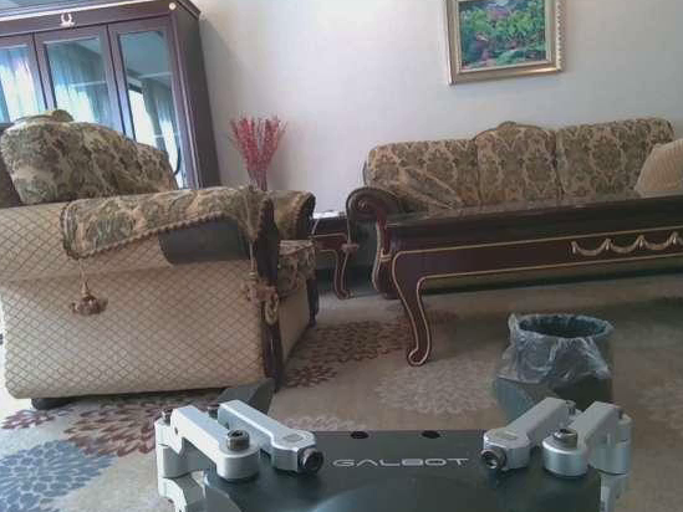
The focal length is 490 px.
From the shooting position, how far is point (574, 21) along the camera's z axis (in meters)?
3.39

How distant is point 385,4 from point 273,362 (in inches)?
115.25

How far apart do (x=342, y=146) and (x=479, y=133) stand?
995 mm

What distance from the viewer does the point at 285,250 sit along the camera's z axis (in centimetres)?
177.8

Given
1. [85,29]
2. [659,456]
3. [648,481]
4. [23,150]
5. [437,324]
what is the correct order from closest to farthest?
[648,481] < [659,456] < [23,150] < [437,324] < [85,29]

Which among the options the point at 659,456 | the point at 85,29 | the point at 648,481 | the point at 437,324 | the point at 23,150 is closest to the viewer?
the point at 648,481

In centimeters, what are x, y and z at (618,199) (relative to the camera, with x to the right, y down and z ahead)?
(88.4, -18.0, 153.1)

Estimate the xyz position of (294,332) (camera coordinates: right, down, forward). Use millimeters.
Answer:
(-184, 302, 1923)

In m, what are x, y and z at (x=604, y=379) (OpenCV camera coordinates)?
(0.548, 0.258, 0.988)

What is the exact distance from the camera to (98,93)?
3406 mm

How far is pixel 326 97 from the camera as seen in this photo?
362.2 centimetres

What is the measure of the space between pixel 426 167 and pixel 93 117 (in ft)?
7.44

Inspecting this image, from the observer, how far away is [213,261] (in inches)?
56.19

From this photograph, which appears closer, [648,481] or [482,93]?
[648,481]

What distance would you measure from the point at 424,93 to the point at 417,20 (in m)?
0.50

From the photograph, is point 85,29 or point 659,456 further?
point 85,29

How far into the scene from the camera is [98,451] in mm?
1284

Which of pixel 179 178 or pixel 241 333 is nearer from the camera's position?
pixel 241 333

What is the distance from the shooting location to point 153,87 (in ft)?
11.05

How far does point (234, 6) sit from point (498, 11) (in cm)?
186.8

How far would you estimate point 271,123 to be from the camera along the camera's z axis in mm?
3624

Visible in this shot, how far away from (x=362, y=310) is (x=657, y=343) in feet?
4.59

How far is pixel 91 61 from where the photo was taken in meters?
3.37
